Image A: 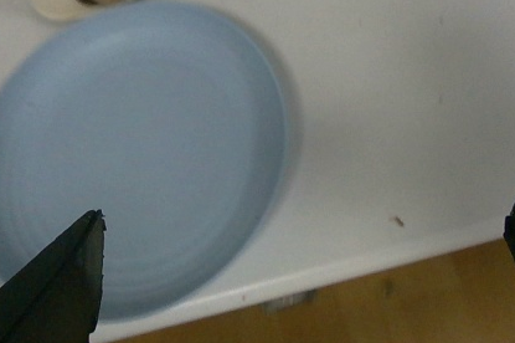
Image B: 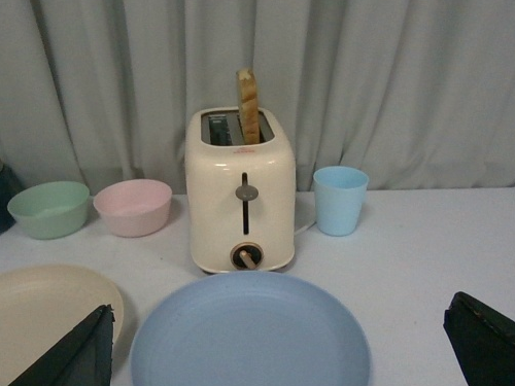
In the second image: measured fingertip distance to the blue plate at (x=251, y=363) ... 31.8 centimetres.
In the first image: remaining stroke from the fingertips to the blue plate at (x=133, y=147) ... 20.6 centimetres.
